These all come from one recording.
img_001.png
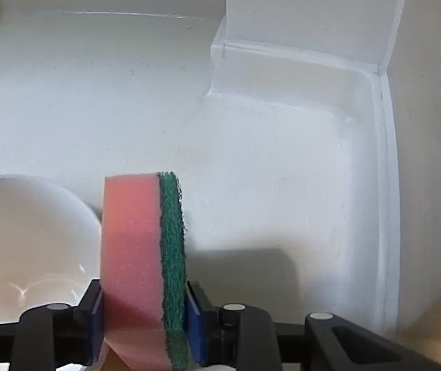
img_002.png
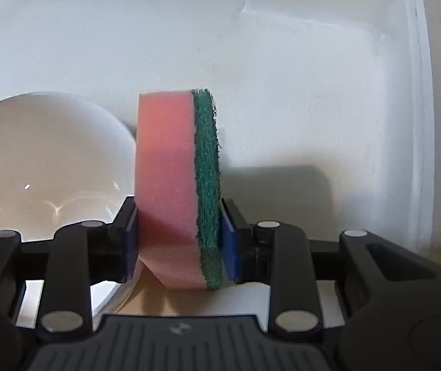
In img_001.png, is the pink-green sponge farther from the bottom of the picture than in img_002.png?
no
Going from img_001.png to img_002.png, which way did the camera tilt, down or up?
down
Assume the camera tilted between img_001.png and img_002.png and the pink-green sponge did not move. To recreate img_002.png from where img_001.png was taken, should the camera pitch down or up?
down
